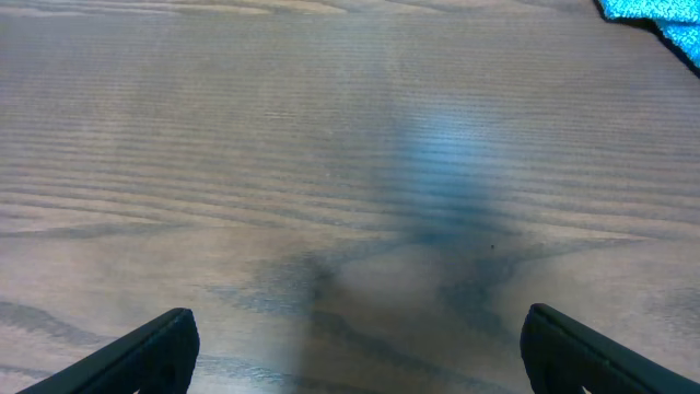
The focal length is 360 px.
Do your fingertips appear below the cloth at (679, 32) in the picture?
Yes.
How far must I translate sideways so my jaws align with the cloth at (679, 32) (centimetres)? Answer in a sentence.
To line the gripper up with the cloth at (679, 32), it needs to move 22 centimetres right.
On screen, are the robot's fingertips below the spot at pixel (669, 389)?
No.
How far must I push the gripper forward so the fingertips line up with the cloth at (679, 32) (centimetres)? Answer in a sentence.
The approach depth from the fingertips to the cloth at (679, 32) is about 19 centimetres.
